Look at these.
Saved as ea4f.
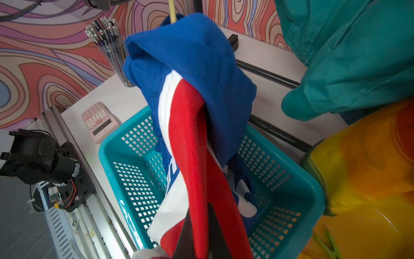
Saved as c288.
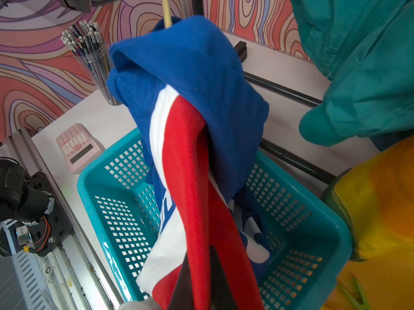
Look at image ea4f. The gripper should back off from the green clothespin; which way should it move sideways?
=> Left.
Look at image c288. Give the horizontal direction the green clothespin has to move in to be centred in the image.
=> Left.
